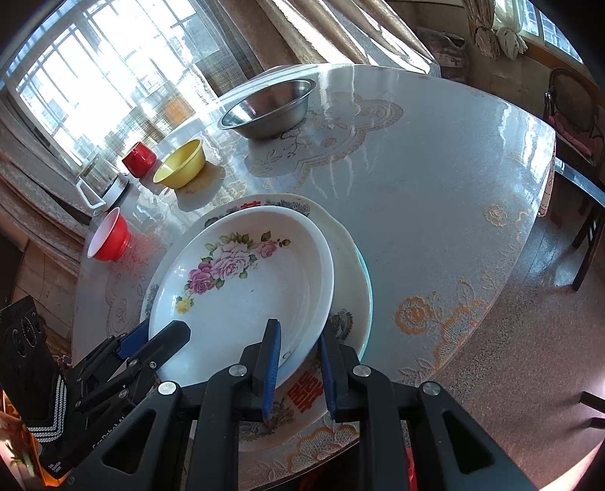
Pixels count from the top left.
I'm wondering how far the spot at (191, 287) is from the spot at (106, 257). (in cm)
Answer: ~29.3 centimetres.
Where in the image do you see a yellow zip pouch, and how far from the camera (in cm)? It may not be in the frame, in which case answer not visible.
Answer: not visible
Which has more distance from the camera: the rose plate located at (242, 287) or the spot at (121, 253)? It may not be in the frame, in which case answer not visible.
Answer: The spot at (121, 253).
